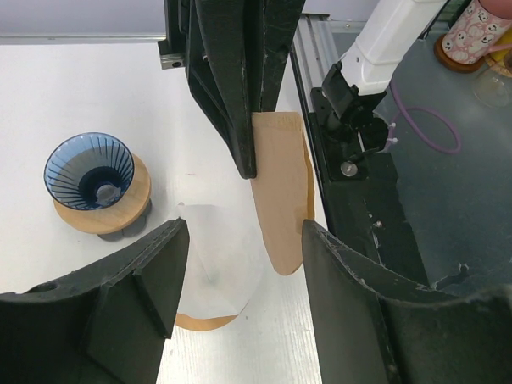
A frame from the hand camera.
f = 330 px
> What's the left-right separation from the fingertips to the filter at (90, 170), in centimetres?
20.9 centimetres to the left or so.
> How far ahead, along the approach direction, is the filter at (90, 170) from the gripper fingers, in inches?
7.8 inches ahead.
